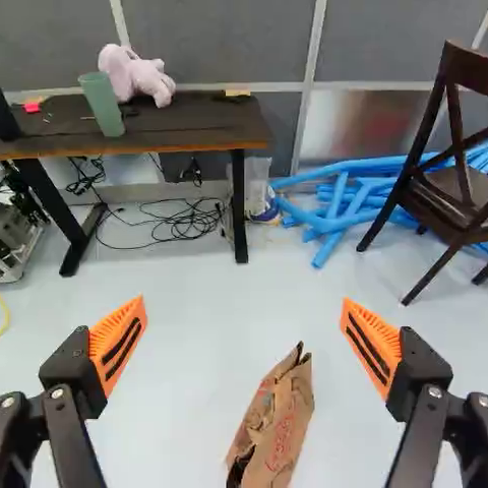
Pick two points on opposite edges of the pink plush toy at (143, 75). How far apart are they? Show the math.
Real size ≈ 28.1 cm
Opposite edges: (101, 71), (173, 79)
Size in pixels = √((173 - 101)² + (79 - 71)²) = 72 px
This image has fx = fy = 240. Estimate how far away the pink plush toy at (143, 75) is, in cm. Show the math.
Depth = focal length × real size / size in pixels = 240 × 28.1 / 72 = 93.7 cm
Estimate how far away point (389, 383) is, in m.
0.12
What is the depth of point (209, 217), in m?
1.53
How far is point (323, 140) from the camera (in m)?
1.50
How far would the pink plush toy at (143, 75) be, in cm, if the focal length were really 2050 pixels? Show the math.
Depth = focal length × real size / size in pixels = 2050 × 28.1 / 72 = 800.1 cm
